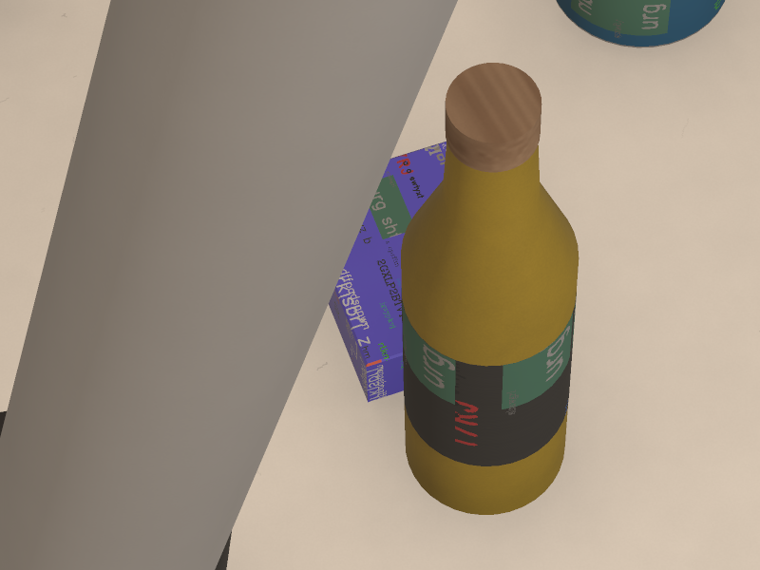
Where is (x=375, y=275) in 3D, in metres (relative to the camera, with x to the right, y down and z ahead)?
(-0.002, -0.003, 1.171)

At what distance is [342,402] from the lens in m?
1.18

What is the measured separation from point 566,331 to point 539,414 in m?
0.04

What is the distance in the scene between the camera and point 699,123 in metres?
1.24

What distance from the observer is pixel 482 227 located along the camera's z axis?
1003 millimetres

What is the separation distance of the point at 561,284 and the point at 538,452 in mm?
106

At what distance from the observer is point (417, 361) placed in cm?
107.8

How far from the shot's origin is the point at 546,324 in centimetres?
104.2

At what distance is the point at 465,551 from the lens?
45.11 inches

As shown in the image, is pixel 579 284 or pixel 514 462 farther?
pixel 579 284

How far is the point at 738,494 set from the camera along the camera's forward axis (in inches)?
45.49

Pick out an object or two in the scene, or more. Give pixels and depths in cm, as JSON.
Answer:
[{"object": "bottle", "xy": [488, 306], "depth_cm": 102.6}]

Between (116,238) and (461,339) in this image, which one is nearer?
(116,238)

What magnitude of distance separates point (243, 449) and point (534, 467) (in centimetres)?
30.8

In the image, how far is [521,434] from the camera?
1.10 metres

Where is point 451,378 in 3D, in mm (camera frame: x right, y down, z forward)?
(25, 32, 1067)

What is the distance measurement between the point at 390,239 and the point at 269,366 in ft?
1.28

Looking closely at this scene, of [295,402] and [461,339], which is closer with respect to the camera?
[461,339]
